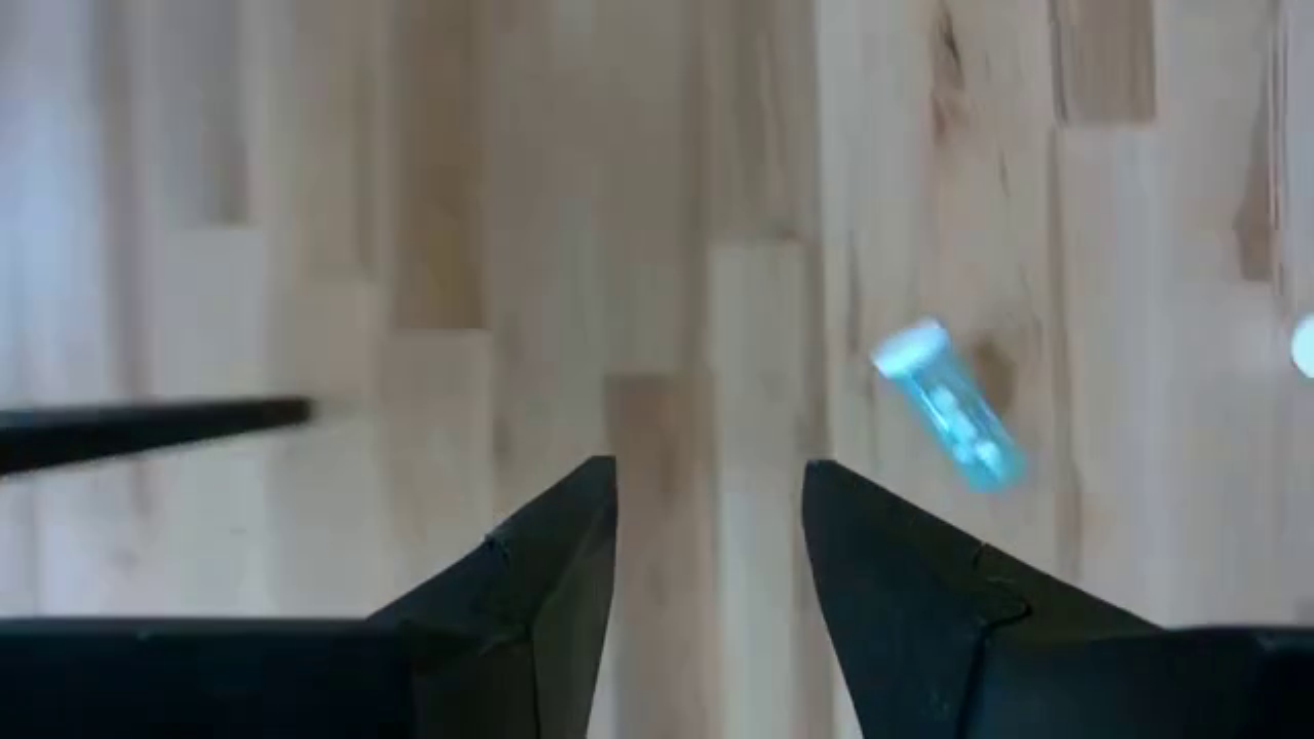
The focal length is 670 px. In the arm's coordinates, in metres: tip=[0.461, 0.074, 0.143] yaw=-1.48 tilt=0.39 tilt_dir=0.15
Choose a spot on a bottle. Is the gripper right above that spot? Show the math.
Bottle: at (914, 358)
Spot straight below the gripper: (699, 438)
Offset right in the image ≈ 0.083 m
Offset up in the image ≈ 0.030 m
Image right, in the arm's axes = (cos(yaw), sin(yaw)) = (cos(-1.48), sin(-1.48)) = (0.091, -0.996)
Image up, in the arm's axes = (-sin(yaw), cos(yaw)) = (0.996, 0.091)
Move = offset right · image right + offset up · image up = 0.083 · (0.091, -0.996) + 0.030 · (0.996, 0.091) = (0.037, -0.080) m
Target = tip + move = (0.461, 0.074) + (0.037, -0.080) = (0.498, -0.006) m
Distance to move = √(0.037² + (-0.080)²) = 0.088 m
Lined up (within 0.02 m)? 0.088 ≥ 0.02, so no
